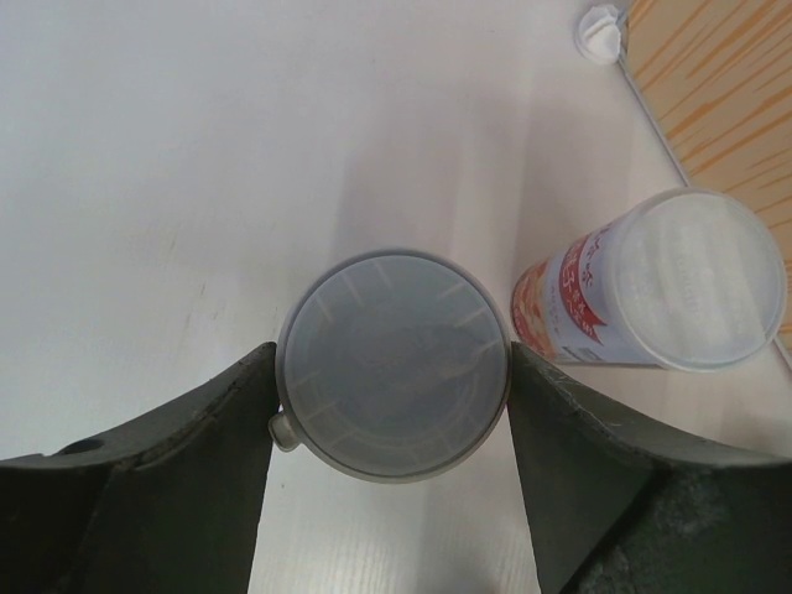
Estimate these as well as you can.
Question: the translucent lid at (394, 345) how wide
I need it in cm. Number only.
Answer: 6.3

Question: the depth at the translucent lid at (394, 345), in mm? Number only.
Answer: 131

